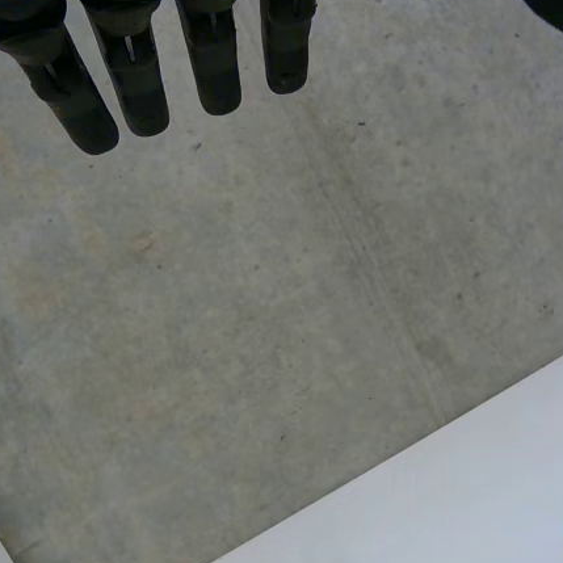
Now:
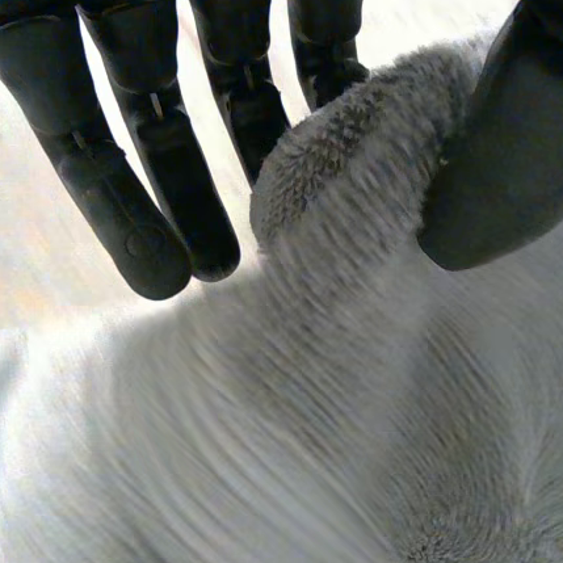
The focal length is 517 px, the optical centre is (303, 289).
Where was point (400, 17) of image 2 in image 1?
out of view
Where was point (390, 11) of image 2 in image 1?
out of view
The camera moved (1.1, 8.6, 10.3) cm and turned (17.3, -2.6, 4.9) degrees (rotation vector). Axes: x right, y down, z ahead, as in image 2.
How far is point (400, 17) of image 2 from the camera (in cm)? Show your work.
In image 1: out of view, so can't triangulate
Estimated depth ~ 70.4 cm
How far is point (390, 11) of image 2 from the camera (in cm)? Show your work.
In image 1: out of view, so can't triangulate
Estimated depth ~ 70.4 cm
